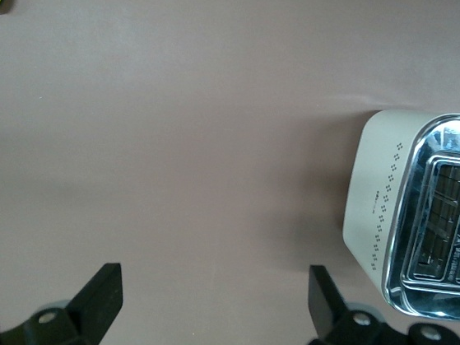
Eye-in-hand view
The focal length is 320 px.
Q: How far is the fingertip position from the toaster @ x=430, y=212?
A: The toaster @ x=430, y=212 is 0.327 m away.
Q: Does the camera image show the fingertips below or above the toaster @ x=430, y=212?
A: The fingertips appear below the toaster @ x=430, y=212 in the camera image.
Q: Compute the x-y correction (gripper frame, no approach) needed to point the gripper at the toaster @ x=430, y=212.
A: It's 0.245 m to the right and 0.034 m down in the gripper's frame.
